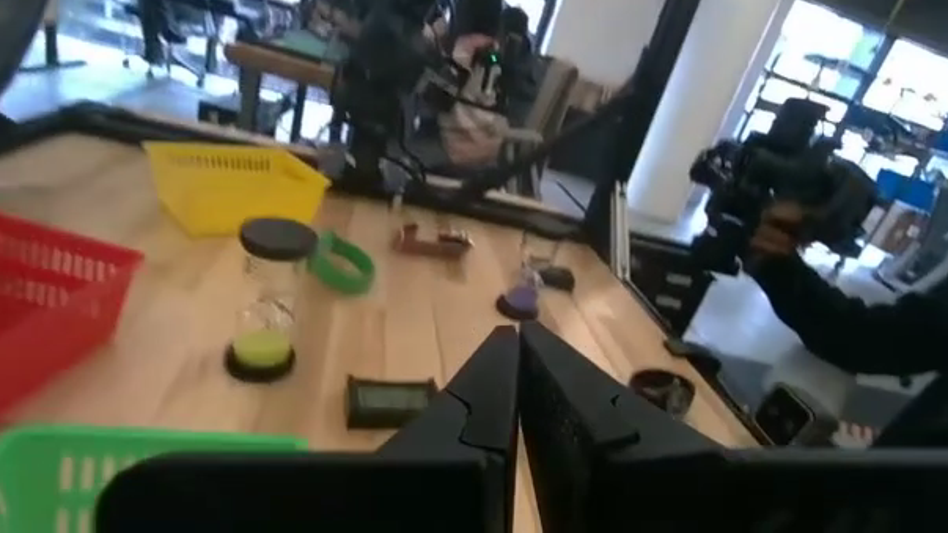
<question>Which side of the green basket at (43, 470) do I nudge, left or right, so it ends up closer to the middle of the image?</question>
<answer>left</answer>
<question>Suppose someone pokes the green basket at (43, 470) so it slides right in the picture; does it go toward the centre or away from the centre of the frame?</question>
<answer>toward the centre</answer>
